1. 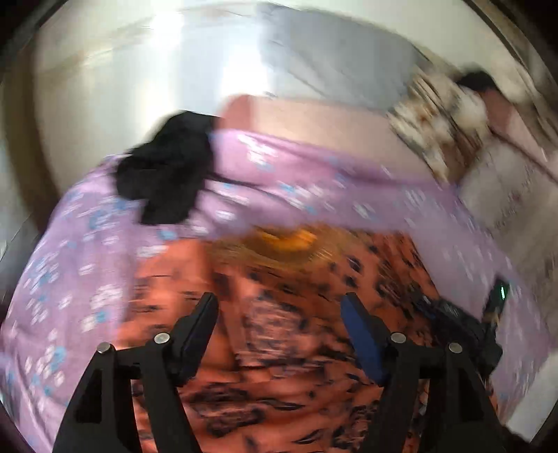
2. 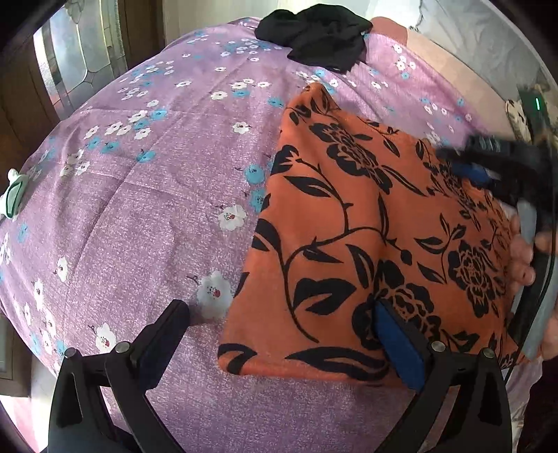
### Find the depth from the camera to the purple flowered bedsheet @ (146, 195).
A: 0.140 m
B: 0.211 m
A

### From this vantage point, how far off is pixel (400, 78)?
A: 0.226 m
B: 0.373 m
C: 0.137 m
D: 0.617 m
B

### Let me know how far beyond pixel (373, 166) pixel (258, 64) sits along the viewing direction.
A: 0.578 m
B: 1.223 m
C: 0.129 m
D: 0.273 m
C

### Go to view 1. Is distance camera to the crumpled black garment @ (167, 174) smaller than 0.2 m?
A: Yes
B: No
B

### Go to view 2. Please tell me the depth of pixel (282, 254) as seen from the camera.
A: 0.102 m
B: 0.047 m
A

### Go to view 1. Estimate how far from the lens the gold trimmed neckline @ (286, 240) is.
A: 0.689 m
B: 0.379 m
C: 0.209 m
B

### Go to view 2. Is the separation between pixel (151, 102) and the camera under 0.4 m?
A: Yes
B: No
A

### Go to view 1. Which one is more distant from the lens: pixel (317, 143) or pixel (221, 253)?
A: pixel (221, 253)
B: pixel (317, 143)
B

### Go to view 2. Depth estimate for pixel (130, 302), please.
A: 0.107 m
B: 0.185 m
A

